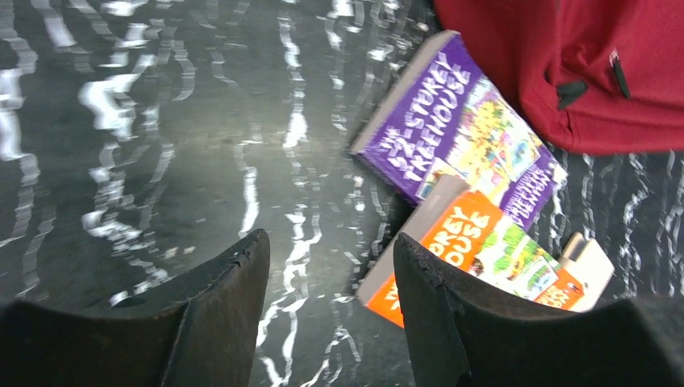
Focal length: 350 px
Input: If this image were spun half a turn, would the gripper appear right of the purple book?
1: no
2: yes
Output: 2
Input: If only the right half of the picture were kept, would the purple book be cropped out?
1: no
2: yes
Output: 1
